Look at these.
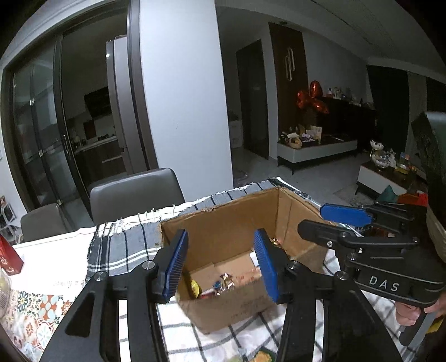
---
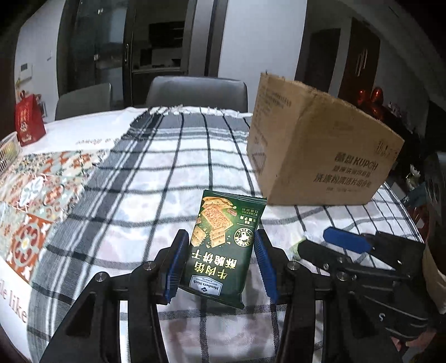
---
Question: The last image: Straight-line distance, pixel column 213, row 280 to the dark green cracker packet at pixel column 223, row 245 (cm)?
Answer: Pixel column 213, row 280 and the dark green cracker packet at pixel column 223, row 245 sit about 2.5 cm from each other.

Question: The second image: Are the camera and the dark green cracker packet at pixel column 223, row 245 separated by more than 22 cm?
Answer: No

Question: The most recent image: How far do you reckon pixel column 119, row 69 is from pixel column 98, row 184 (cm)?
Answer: The vector from pixel column 119, row 69 to pixel column 98, row 184 has a length of 294.5 cm.

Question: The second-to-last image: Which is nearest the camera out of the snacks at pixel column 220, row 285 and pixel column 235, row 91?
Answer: Comparing the snacks at pixel column 220, row 285 with pixel column 235, row 91, the nearer to the camera is the snacks at pixel column 220, row 285.

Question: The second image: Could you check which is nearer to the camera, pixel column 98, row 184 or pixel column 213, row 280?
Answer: Checking pixel column 98, row 184 against pixel column 213, row 280, the one with less depth is pixel column 213, row 280.

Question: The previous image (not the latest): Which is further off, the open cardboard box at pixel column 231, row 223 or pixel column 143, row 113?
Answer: Of the open cardboard box at pixel column 231, row 223 and pixel column 143, row 113, the one sitting further away is pixel column 143, row 113.

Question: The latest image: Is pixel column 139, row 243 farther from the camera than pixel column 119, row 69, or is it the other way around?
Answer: Out of pixel column 139, row 243 and pixel column 119, row 69, the one further from the camera is pixel column 119, row 69.

